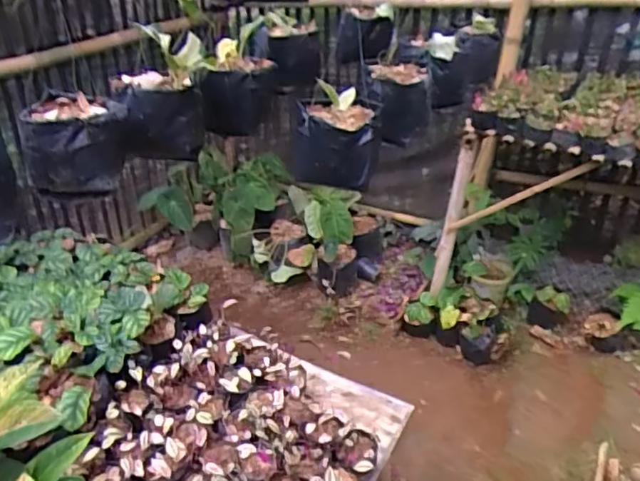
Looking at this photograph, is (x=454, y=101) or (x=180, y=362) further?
(x=180, y=362)

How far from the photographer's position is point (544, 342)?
2.702m

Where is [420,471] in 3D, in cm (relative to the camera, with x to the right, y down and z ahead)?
(40.8, 93.3, 228.4)

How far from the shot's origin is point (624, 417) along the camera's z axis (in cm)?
221.7

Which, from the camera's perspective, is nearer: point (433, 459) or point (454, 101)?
point (454, 101)

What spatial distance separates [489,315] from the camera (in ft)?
9.320

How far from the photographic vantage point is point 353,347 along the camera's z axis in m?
2.901

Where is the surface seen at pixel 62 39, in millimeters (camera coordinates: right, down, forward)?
(-1180, -919, 2584)

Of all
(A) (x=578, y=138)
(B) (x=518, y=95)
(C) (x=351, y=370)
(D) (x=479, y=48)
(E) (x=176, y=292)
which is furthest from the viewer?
(C) (x=351, y=370)

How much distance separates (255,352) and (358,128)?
111.1 cm

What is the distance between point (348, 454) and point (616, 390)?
1.398 metres

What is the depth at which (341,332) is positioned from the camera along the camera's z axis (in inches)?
116.09

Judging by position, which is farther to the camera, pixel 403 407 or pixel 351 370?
pixel 351 370

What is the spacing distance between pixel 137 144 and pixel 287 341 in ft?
6.755

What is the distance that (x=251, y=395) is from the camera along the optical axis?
1737mm

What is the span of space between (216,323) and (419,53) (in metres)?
1.156

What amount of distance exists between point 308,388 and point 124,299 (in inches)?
27.65

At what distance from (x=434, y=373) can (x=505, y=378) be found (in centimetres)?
33.1

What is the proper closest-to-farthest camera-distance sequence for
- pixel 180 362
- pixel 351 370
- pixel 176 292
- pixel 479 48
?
pixel 479 48, pixel 180 362, pixel 176 292, pixel 351 370

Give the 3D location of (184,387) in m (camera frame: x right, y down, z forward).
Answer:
(-0.423, 0.459, 1.760)

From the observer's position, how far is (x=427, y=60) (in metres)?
1.277

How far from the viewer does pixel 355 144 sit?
3.176 ft

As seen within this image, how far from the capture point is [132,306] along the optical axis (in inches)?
74.81
